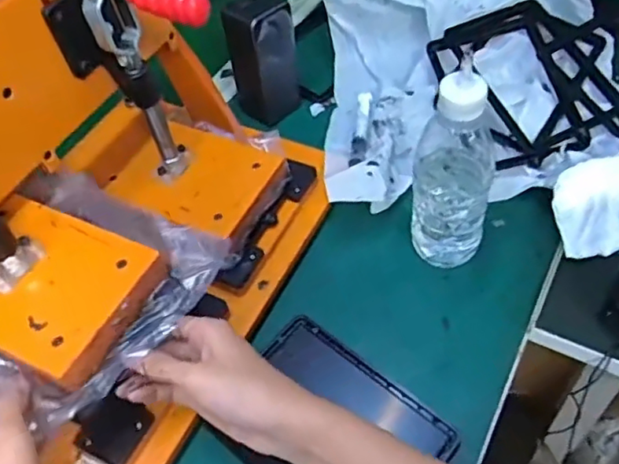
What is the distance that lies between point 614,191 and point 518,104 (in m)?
0.14

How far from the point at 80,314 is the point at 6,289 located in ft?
0.20

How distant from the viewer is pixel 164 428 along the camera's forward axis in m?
0.44

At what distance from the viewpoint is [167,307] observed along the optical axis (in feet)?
1.36

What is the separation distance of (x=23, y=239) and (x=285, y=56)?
1.062ft

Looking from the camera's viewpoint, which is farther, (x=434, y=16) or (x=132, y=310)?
(x=434, y=16)

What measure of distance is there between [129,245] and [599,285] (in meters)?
0.39

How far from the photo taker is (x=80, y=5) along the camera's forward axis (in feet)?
1.35

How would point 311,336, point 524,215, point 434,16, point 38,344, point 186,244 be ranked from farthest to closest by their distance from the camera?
point 434,16, point 524,215, point 311,336, point 186,244, point 38,344

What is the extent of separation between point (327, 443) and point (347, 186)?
9.29 inches

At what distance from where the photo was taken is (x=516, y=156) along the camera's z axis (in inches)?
22.46

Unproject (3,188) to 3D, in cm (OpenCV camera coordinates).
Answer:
(-21.7, -3.1, 43.3)

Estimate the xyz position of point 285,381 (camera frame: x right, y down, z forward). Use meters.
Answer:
(-0.015, 0.094, 0.374)

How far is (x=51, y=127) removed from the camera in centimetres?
45.3

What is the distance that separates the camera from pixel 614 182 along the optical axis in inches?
19.83

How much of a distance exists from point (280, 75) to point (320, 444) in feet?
1.30

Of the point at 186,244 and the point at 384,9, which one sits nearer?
the point at 186,244

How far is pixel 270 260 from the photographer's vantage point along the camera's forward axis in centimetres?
52.1

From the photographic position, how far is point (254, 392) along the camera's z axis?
0.36m

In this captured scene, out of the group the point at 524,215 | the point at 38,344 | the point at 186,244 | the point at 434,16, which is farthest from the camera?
the point at 434,16

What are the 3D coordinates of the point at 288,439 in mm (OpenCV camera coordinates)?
(-13, 126, 362)

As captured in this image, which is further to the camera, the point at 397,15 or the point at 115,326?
the point at 397,15

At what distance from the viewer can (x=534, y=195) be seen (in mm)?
554
